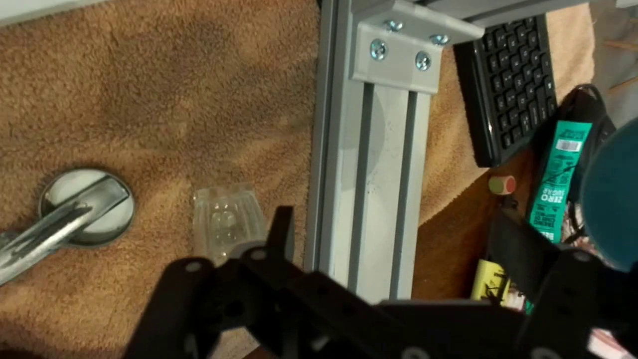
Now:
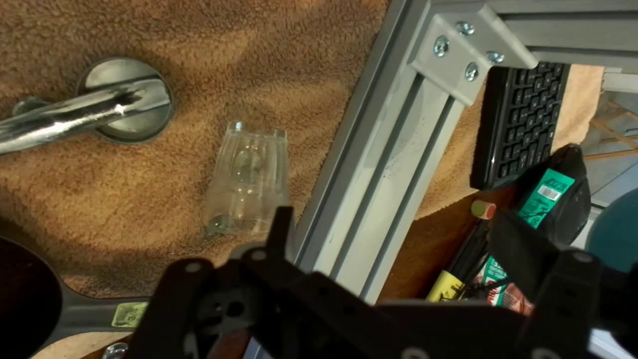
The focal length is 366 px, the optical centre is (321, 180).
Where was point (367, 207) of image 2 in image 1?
[360, 228]
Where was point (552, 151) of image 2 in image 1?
[559, 101]
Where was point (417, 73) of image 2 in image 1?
[364, 82]
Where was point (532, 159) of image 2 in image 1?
[536, 117]
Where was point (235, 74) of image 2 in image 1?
[187, 146]
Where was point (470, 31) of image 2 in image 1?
[399, 26]
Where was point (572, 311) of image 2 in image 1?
on the gripper
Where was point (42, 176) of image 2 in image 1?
[36, 299]
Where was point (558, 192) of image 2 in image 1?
[578, 142]
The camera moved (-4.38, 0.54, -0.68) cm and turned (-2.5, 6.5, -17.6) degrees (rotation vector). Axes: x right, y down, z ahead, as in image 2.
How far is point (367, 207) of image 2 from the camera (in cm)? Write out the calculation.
Same point in image 1: (360, 228)
Lens distortion: small
Corrected for the turn = (360, 228) rotated by (2.5, -6.5, 17.6) degrees = (305, 215)
Parallax in x = 305 - 367 = -62 px
Pixels from centre = 305 - 321 = -16 px
Depth = (focal length · move right - pixels from centre · move ahead) / parallax = (366 · (-4.38) - (-16) · (-0.68)) / (-62) = (-1603.08 - 10.88) / (-62) = -1613.96 / (-62) = 26.0 cm
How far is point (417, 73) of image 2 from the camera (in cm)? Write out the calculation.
Same point in image 1: (364, 82)
Lens distortion: small
Corrected for the turn = (364, 82) rotated by (2.5, -6.5, 17.6) degrees = (353, 78)
Parallax in x = 353 - 417 = -64 px
Pixels from centre = 353 - 321 = 32 px
Depth = (focal length · move right - pixels from centre · move ahead) / parallax = (366 · (-4.38) - 32 · (-0.68)) / (-64) = (-1603.08 - (-21.76)) / (-64) = -1581.32 / (-64) = 24.7 cm
